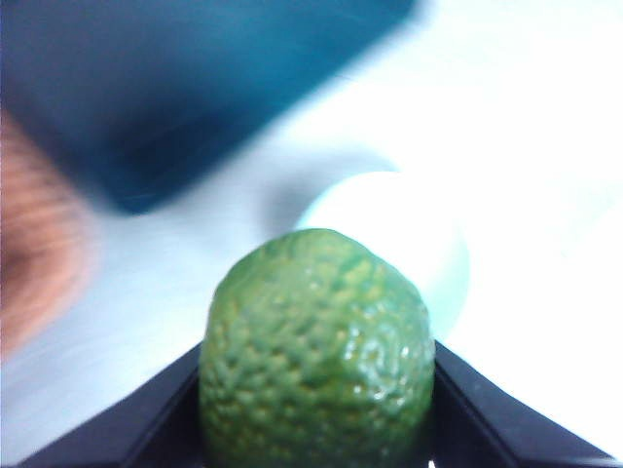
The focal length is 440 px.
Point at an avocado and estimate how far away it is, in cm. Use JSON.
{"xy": [316, 354], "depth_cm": 7.4}
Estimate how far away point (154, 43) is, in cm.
28.4
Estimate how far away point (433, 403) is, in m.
0.098
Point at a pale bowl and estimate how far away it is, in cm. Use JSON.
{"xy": [409, 235], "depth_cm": 32.7}
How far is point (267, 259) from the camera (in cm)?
8.6
